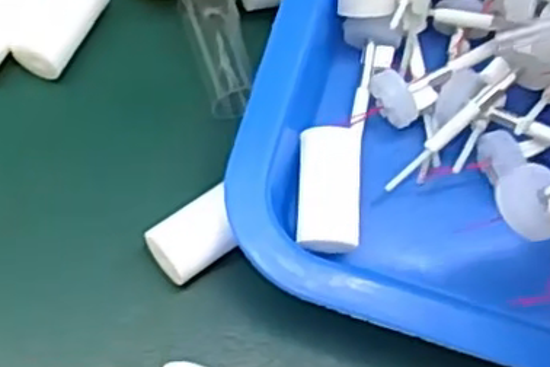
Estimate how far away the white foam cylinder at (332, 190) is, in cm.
29.3
